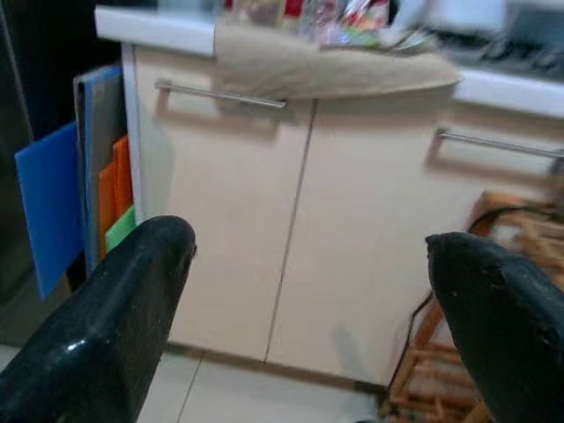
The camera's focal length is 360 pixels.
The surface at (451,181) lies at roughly 57 centimetres from the camera.
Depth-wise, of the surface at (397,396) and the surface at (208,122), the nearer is the surface at (208,122).
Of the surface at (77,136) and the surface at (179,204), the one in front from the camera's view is the surface at (77,136).
